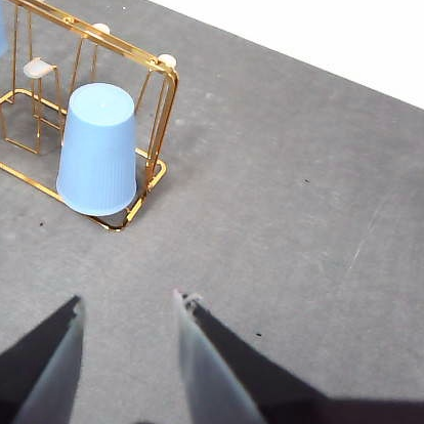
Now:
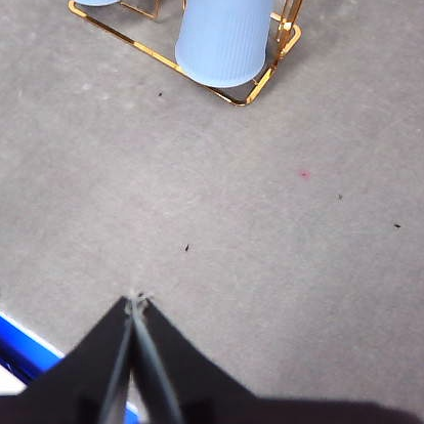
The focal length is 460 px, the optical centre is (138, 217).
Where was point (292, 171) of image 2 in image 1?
[166, 290]
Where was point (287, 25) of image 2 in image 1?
[152, 161]
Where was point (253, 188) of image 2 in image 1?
[132, 310]
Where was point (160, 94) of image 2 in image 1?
[41, 224]
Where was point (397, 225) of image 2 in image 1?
[259, 334]
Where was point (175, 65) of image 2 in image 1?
[57, 195]
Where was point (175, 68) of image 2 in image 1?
[57, 198]
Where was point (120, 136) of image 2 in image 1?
[1, 267]
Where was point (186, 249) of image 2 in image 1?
hidden
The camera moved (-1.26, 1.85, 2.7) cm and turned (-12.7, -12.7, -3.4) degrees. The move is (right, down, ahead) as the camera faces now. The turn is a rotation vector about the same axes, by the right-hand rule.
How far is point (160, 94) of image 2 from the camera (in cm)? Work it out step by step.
In image 1: (41, 224)
Lens distortion: small
Corrected for the turn = (41, 224) rotated by (12.7, 12.7, 3.4) degrees = (147, 118)
Parallax in y = 118 - 94 = 24 px
Pixels from centre = 118 - 217 = -99 px
Depth = (focal length × move down - pixels from centre × move ahead) / parallax = (460 × 1.85 - (-99) × 2.7) / 24 = (851 - (-267.3)) / 24 = 1118.3 / 24 = 46.6 cm
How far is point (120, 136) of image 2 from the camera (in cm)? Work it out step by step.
In image 1: (1, 267)
Lens distortion: small
Corrected for the turn = (1, 267) rotated by (12.7, 12.7, 3.4) degrees = (107, 159)
Parallax in y = 159 - 136 = 23 px
Pixels from centre = 159 - 217 = -58 px
Depth = (focal length × move down - pixels from centre × move ahead) / parallax = (460 × 1.85 - (-58) × 2.7) / 23 = (851 - (-156.6)) / 23 = 1007.6 / 23 = 43.8 cm
